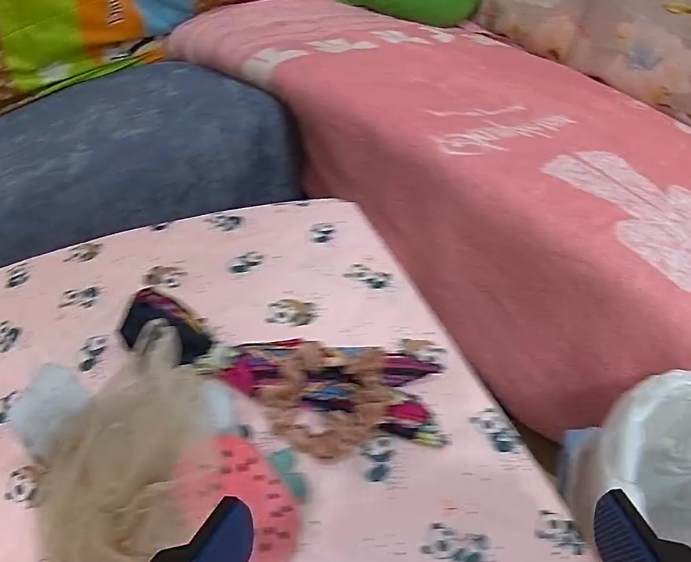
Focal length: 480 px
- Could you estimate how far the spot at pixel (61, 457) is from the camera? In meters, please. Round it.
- about 0.22 m
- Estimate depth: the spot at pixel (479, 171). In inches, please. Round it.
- about 19 in
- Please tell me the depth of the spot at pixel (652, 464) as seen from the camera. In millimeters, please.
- about 370 mm
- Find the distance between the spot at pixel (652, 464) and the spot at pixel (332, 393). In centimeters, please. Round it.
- about 33 cm
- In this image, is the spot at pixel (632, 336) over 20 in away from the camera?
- nope
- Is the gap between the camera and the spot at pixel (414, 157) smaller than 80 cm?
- yep
